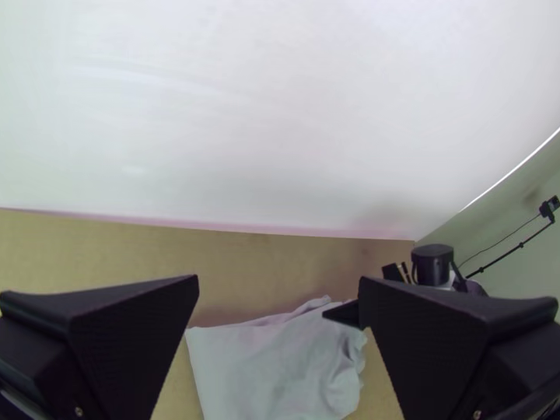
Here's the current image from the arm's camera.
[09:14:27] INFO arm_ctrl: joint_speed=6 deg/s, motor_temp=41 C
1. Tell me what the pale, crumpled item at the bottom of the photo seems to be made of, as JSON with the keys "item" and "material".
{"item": "pale crumpled item", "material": "fabric"}
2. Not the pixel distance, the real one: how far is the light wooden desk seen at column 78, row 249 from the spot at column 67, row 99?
22.8 cm
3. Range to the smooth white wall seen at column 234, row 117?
31.7 cm
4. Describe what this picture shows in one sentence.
Two dark gripper fingers reach over a tan surface with a crumpled white cloth on it, with a large white surface above and some dark equipment at the right.
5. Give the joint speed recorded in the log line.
6 deg/s
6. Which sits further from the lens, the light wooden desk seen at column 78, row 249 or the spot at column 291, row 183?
The spot at column 291, row 183
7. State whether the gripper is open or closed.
The gripper is open.
